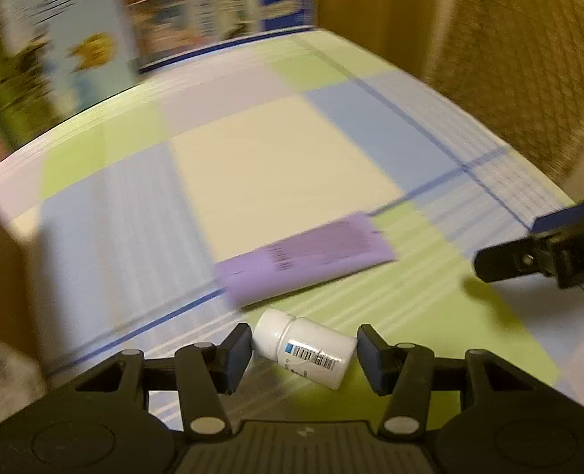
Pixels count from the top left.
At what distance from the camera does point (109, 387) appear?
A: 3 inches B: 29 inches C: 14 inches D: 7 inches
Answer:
A
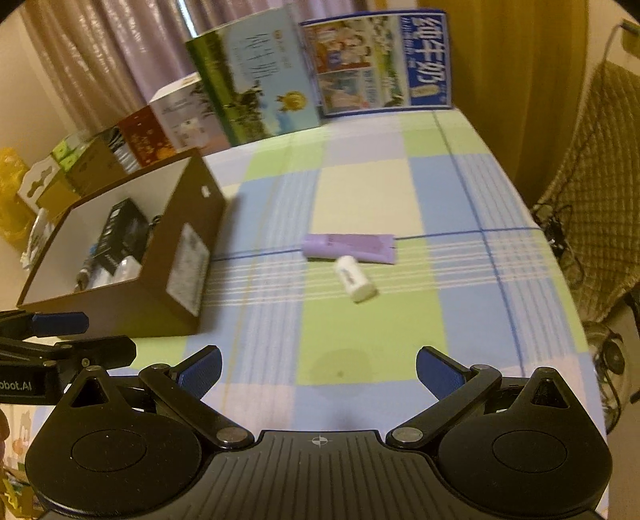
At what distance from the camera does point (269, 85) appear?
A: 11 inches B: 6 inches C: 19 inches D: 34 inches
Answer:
C
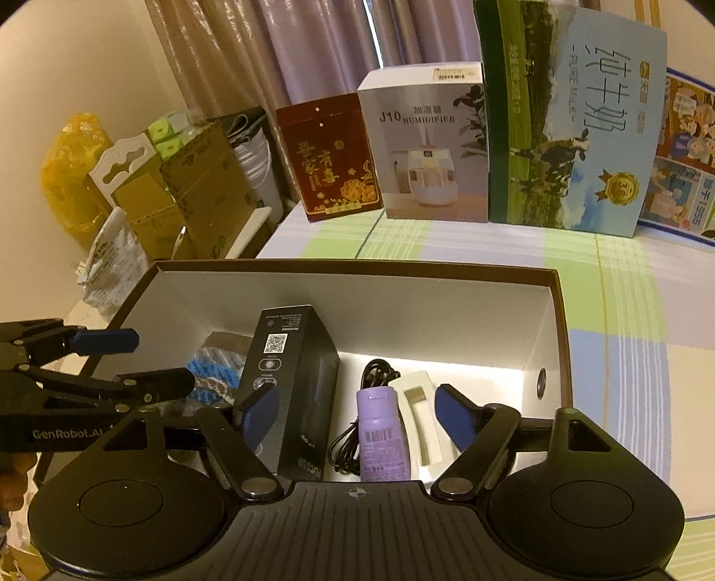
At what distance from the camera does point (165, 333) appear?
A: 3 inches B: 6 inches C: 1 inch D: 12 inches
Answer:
D
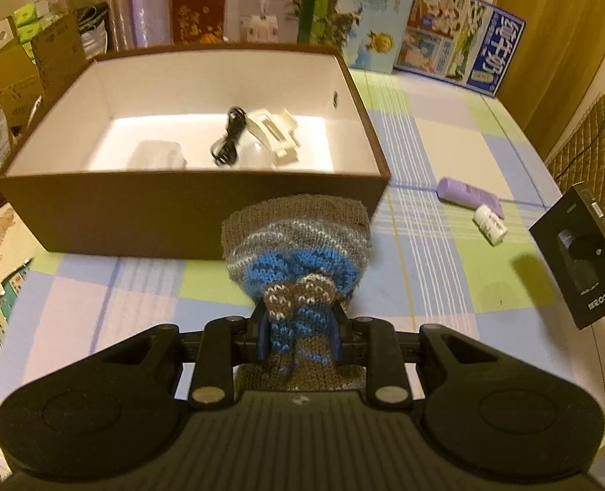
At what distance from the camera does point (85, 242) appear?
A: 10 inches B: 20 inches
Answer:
A
